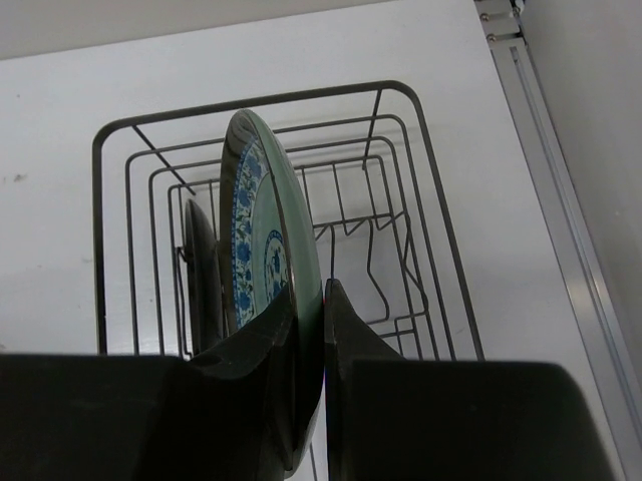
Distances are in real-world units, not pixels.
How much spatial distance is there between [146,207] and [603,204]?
1.535ft

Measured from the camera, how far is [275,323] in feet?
0.322

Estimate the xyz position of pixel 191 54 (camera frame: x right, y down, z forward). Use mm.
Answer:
(-155, -204, 435)

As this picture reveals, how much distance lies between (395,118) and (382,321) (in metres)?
0.183

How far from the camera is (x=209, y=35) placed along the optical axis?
441mm

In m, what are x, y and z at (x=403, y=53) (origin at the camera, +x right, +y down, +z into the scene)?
(0.082, -0.206, 0.437)

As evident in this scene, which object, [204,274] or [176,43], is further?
[176,43]

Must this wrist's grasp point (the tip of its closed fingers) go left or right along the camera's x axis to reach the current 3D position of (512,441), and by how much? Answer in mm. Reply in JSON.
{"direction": "right", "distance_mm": 20}

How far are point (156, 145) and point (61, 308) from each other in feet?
0.605

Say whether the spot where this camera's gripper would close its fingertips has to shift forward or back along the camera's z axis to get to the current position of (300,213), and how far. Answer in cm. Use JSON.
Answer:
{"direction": "back", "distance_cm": 2.9}

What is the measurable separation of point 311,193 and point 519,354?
9.86 inches

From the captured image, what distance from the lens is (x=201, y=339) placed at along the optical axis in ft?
0.776

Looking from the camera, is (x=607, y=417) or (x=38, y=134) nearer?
(x=607, y=417)

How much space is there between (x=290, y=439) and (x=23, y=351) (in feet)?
1.299

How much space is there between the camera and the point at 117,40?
17.15 inches

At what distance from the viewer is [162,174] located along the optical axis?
0.404 m

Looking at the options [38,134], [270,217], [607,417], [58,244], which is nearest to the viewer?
[270,217]

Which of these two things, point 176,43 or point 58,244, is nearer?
point 58,244

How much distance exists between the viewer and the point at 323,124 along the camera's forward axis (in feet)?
1.202

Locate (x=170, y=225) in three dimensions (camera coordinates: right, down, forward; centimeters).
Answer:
(-15.8, -1.2, 38.9)

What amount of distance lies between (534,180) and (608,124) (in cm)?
8.4

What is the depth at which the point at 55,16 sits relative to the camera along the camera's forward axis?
394 mm

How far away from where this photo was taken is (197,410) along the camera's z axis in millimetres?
39

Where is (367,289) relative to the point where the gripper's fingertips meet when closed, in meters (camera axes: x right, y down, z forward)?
(0.042, 0.030, 0.227)

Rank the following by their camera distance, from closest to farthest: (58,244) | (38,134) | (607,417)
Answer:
1. (607,417)
2. (58,244)
3. (38,134)

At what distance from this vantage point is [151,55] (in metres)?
0.435

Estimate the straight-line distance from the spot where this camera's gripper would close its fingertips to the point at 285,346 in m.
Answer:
0.064
